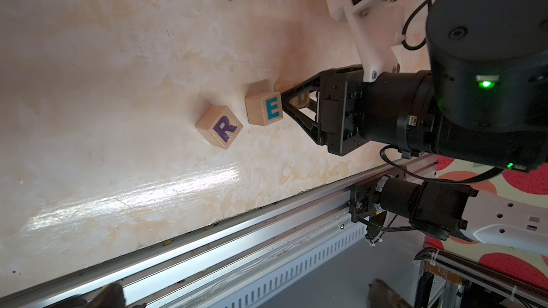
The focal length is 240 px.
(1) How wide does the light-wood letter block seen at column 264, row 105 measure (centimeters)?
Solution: The width of the light-wood letter block seen at column 264, row 105 is 3.8 cm.
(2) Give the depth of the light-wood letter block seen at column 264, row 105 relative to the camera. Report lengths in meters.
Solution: From where the picture was taken, the light-wood letter block seen at column 264, row 105 is about 0.250 m away.
